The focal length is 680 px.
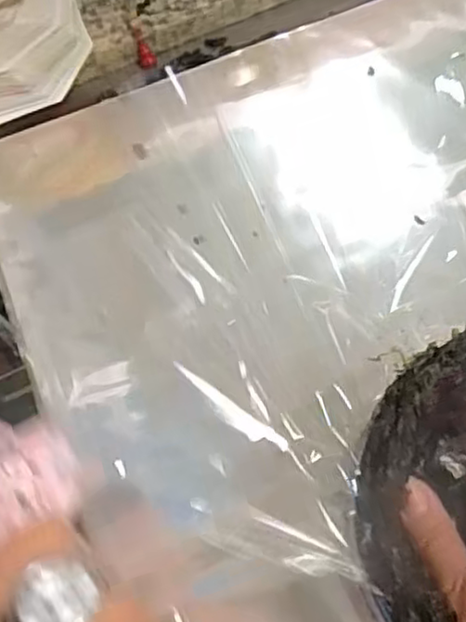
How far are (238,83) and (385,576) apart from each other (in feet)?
1.374

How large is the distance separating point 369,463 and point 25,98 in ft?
1.289

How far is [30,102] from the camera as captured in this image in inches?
21.17

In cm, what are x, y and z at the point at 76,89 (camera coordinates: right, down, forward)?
(-12.5, -17.9, 56.7)

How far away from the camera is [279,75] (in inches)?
22.16

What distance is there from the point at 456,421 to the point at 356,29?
0.345 m

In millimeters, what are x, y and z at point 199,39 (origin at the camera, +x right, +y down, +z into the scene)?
(-27, -228, 580)

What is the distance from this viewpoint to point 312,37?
55.1 cm

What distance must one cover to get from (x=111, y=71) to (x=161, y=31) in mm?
52

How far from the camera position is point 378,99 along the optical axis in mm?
546

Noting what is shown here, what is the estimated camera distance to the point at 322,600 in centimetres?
46.8

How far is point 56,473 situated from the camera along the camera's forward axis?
293 millimetres

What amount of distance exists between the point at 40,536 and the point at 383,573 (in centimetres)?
14.1

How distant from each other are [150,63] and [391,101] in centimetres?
20.0

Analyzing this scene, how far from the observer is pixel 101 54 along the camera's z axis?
22.36 inches

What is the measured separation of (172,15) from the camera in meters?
0.569

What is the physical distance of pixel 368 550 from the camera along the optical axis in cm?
29.1

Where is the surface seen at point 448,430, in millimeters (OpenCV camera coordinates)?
(115, 63, 350)
